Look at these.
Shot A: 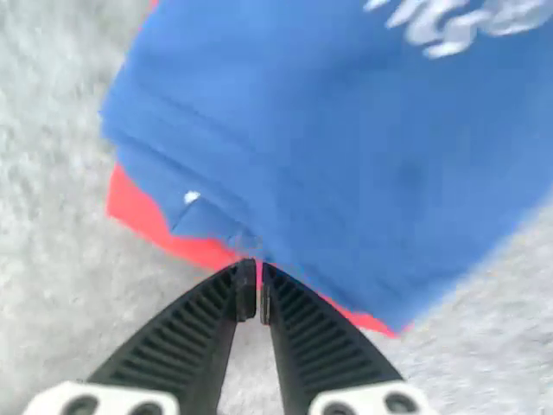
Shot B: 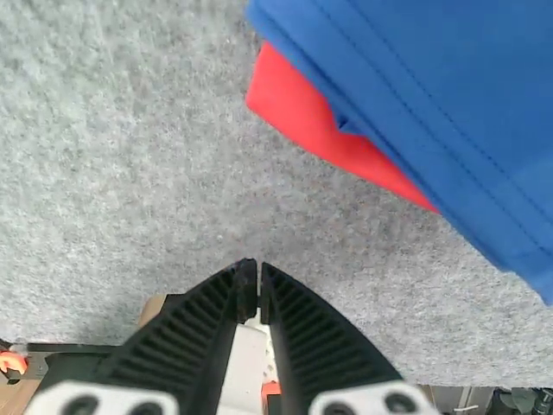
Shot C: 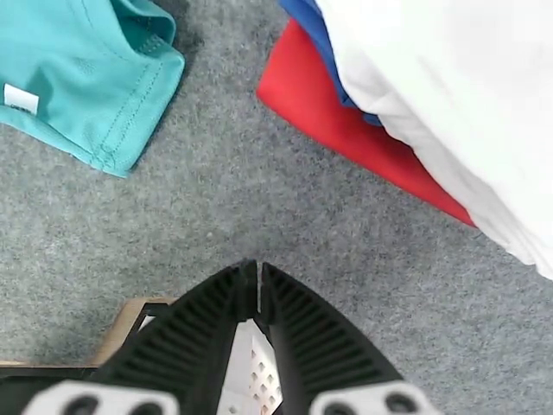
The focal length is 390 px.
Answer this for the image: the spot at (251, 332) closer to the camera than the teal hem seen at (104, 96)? nope
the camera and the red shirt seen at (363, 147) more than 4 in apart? yep
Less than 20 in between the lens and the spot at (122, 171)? yep
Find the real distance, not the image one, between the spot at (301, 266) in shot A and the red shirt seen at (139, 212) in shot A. Straight line: 3.0 in.
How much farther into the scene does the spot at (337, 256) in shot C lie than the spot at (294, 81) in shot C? It's 2.5 in deeper.
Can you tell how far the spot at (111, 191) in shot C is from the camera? Its depth is about 8.4 in.
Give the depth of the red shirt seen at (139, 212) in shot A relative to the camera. 6.8 in from the camera.
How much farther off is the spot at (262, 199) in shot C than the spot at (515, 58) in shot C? It's 3.9 in deeper.
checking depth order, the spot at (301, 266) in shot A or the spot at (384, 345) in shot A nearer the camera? The nearer one is the spot at (301, 266) in shot A.
